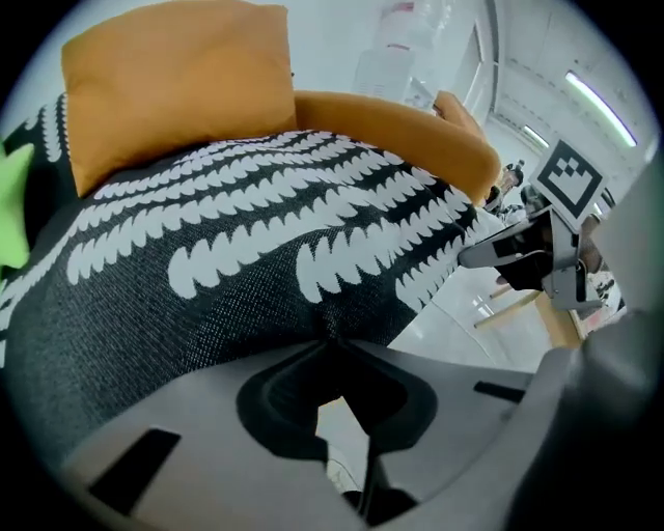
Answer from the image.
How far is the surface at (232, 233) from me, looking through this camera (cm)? 12.4 cm
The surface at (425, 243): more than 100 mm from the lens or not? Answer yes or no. Yes
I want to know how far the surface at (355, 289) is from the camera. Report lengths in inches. 5.0 in
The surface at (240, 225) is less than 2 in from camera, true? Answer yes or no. No
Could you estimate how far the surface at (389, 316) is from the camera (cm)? 13.0 cm
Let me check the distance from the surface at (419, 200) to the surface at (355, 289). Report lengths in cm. 17.2 cm
